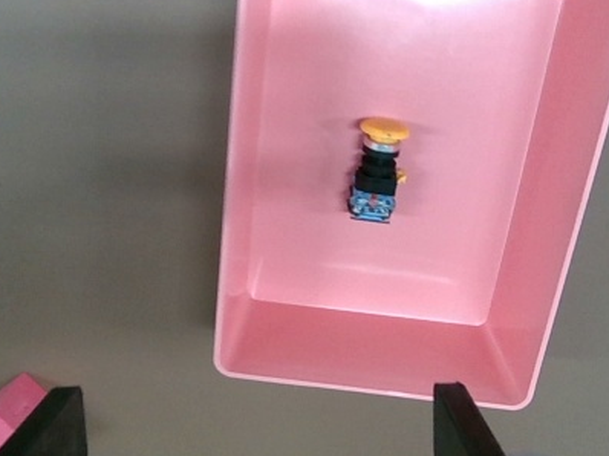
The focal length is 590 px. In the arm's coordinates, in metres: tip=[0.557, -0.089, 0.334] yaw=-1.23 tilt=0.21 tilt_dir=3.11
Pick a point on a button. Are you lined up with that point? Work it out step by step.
Button: pixel (375, 172)
Spot straight below the gripper: (313, 124)
Gap right in the picture ≈ 0.051 m
Gap up in the picture ≈ -0.031 m
Picture right, in the arm's axes = (cos(yaw), sin(yaw)) = (cos(-1.23), sin(-1.23)) = (0.334, -0.942)
Picture up, in the arm's axes = (-sin(yaw), cos(yaw)) = (0.942, 0.334)
Move = gap right × picture right + gap up × picture up = 0.051 × (0.334, -0.942) + (-0.031) × (0.942, 0.334) = (-0.012, -0.058) m
Target = tip + move = (0.557, -0.089) + (-0.012, -0.058) = (0.545, -0.147) m
Length of the move = √((-0.012)² + (-0.058)²) = 0.059 m
Lined up (within 0.02 m)? 0.059 ≥ 0.02, so no
